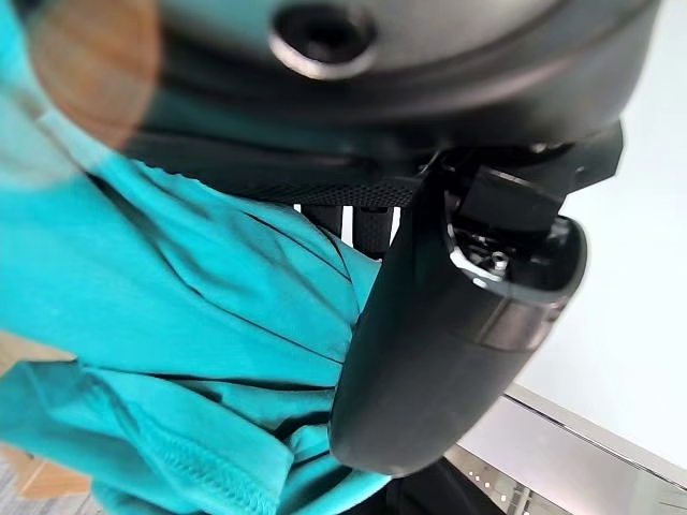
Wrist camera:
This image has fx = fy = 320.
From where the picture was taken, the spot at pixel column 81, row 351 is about 10.3 centimeters away.
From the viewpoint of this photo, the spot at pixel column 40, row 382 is 10.0 centimeters away.
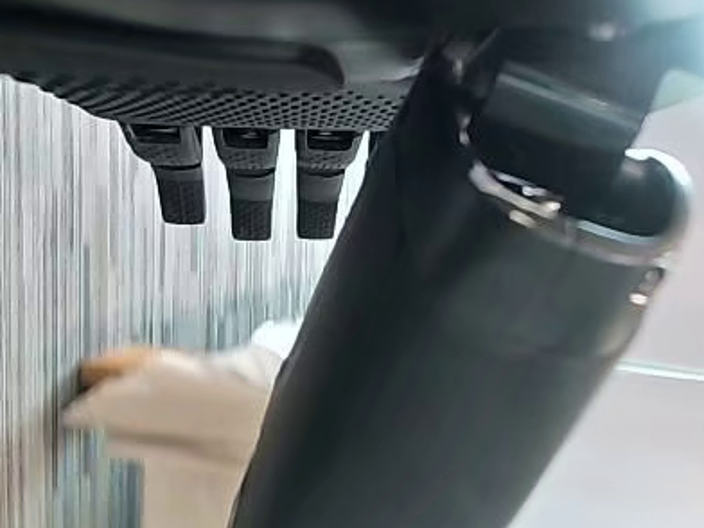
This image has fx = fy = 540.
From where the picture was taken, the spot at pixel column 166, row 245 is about 108.1 centimeters away.
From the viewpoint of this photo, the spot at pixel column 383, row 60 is 6.9 centimeters away.
